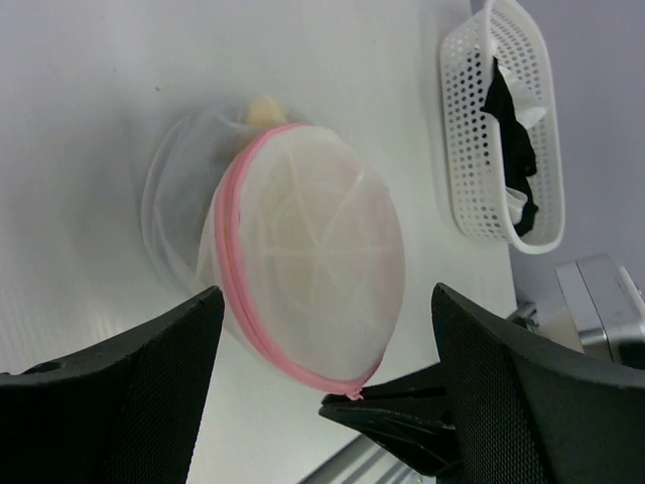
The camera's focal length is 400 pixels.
- How far off is the spot at x=175, y=154 from the spot at x=320, y=78 in cm?
- Around 18.3 centimeters.
- please estimate depth for the spot at x=320, y=78
(Unit: cm)
- Around 40.2 centimeters.
- How much distance separates the camera from the spot at x=480, y=253 in cm?
- Around 61.4 centimeters.
- Of the spot at x=449, y=41 and the spot at x=175, y=154, which sits deeper in the scene?
- The spot at x=449, y=41.
- At what distance from the camera does the spot at x=277, y=415 appear in cm?
- Around 34.0 centimeters.
